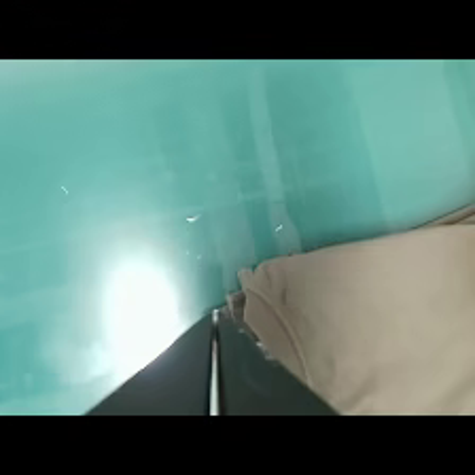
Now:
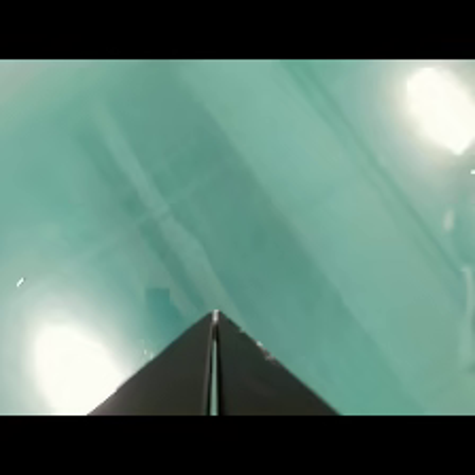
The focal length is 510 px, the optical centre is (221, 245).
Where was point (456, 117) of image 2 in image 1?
out of view
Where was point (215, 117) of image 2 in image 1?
out of view
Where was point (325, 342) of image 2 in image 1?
out of view
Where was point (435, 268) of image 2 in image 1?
out of view
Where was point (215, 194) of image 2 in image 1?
out of view
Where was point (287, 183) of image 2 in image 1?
out of view
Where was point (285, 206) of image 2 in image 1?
out of view
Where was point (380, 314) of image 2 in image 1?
out of view
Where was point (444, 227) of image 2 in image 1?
out of view
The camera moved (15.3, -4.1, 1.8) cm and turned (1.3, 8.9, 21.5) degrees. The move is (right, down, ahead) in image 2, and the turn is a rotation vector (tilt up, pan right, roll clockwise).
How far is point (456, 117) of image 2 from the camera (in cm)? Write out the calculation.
Match in image 1: out of view, so can't triangulate
Depth ≈ 46.9 cm
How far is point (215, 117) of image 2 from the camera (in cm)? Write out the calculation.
Match in image 1: out of view, so can't triangulate
Depth ≈ 46.4 cm
